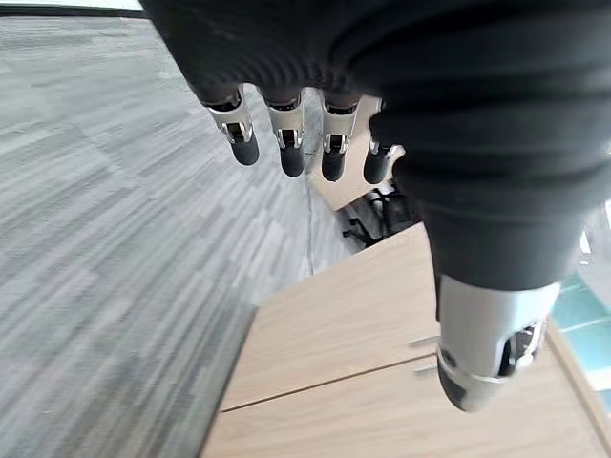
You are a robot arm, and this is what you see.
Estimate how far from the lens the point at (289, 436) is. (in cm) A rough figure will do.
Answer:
Close to 61 cm.
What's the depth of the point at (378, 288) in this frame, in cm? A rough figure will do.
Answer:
Somewhere near 76 cm.
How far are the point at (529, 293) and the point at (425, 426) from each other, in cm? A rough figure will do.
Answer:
Roughly 49 cm.
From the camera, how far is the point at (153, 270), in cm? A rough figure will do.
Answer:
Approximately 86 cm.
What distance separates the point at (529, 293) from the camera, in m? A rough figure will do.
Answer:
The depth is 0.07 m.
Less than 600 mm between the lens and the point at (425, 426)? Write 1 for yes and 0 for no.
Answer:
1
